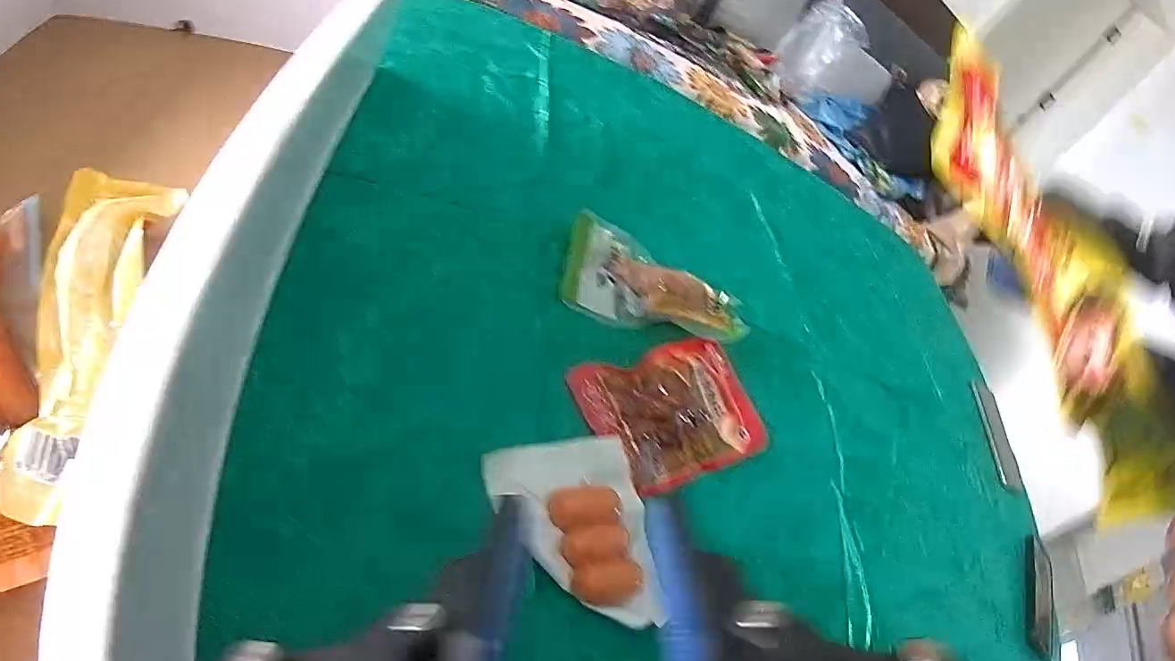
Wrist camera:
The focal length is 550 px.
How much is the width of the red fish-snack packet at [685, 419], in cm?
7.5 centimetres.
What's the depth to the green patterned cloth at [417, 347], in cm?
25.1 centimetres.
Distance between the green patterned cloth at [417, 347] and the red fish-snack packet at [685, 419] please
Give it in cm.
15.3 centimetres.
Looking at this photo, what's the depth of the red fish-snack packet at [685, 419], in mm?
308 millimetres.
